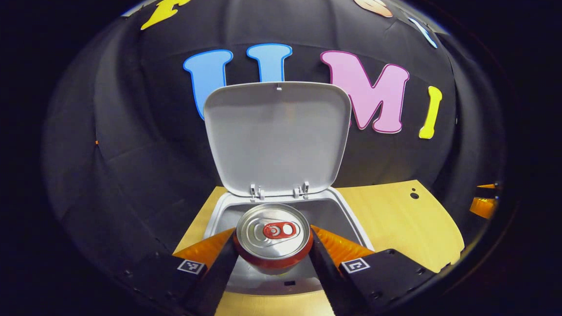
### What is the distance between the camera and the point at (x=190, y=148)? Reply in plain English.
I'd estimate 511 millimetres.

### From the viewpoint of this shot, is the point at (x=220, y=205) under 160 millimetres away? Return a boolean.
false

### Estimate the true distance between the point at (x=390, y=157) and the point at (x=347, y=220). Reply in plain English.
My estimate is 547 millimetres.

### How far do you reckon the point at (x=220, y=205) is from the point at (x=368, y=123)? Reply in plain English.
Roughly 536 millimetres.

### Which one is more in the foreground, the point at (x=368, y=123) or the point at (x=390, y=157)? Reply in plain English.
The nearer one is the point at (x=368, y=123).

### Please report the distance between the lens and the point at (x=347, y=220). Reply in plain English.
Estimated at 216 millimetres.

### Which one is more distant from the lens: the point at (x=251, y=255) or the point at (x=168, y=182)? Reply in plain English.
The point at (x=168, y=182) is the farther one.

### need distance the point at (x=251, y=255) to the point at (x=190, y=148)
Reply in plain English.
I'd say 541 millimetres.

